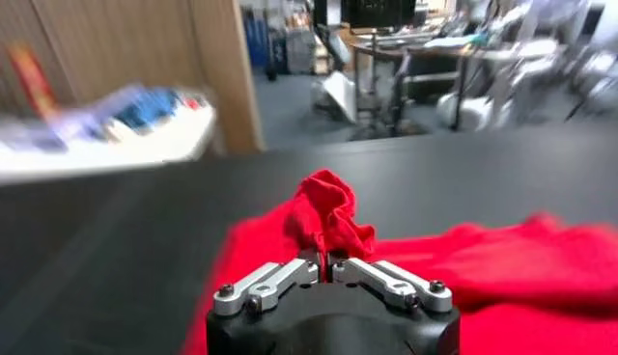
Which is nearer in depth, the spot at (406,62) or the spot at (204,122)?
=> The spot at (406,62) and the spot at (204,122) differ in depth, and the closer of them is the spot at (204,122).
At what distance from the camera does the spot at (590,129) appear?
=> From where the picture was taken, the spot at (590,129) is about 58.1cm away.
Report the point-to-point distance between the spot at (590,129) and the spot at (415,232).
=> The estimated distance from the spot at (415,232) to the spot at (590,129) is 47.8cm.
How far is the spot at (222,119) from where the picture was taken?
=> The spot at (222,119) sits 116.0cm from the camera.
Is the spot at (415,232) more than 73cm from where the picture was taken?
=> no
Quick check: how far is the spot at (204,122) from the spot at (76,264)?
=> Measured point to point, the spot at (204,122) and the spot at (76,264) are 58.4cm apart.
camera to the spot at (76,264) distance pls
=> The spot at (76,264) appears at a camera distance of 35.0cm.
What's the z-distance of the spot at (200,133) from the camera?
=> The spot at (200,133) appears at a camera distance of 80.8cm.
